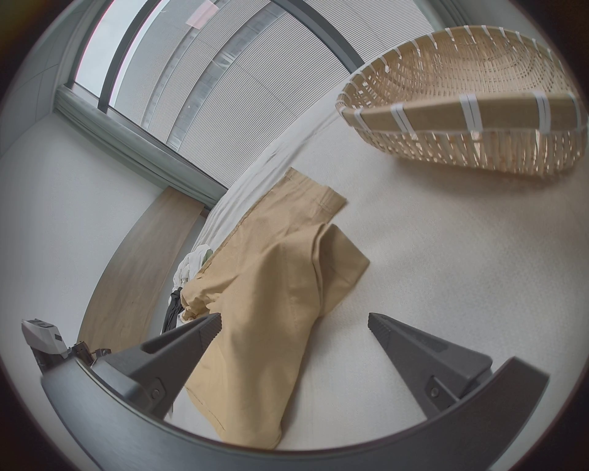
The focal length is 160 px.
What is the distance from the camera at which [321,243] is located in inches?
3.80

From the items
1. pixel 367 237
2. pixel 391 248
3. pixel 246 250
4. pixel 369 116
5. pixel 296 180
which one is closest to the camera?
pixel 369 116

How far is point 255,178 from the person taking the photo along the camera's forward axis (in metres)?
0.589

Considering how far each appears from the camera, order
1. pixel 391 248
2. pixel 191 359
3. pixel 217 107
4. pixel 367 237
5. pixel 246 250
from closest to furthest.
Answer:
pixel 191 359
pixel 391 248
pixel 367 237
pixel 246 250
pixel 217 107

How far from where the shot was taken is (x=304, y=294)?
97 millimetres

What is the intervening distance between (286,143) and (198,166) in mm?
1000

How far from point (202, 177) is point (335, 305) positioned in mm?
1436

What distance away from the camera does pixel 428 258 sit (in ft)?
0.262

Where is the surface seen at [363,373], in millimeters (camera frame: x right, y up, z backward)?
(43, -85, -75)

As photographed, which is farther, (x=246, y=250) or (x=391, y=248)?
(x=246, y=250)

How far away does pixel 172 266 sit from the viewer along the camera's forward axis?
0.921m

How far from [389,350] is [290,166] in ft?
1.251

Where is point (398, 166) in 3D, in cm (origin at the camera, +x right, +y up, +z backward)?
(10.1, 6.8, -13.1)

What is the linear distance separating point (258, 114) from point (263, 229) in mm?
1031

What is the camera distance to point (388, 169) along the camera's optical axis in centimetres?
13.9

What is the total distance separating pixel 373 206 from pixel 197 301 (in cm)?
29.6

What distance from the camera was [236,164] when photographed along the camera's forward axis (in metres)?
1.150

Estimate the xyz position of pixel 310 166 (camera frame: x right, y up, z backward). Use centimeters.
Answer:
(3.1, 12.9, -28.2)

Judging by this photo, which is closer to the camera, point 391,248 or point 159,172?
point 391,248

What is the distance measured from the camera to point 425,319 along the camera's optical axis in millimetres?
66

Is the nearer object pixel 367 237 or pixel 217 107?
pixel 367 237

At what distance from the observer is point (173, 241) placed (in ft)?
3.286

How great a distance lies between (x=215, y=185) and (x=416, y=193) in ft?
4.691
